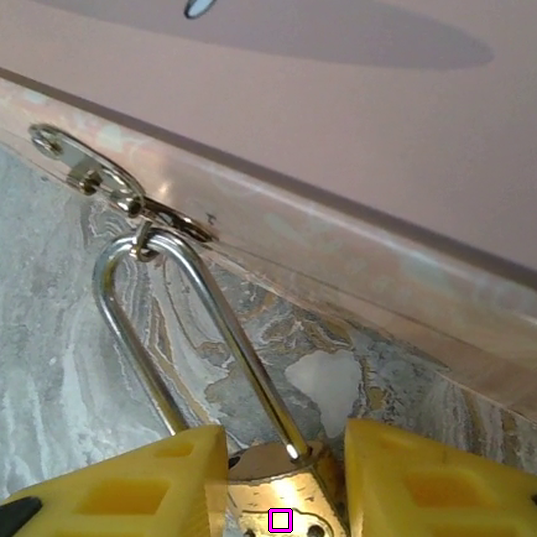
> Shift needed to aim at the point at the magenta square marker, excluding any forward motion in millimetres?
1 millimetre to the left, 16 millimetres down.
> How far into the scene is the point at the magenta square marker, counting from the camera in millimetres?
Roughly 96 millimetres.
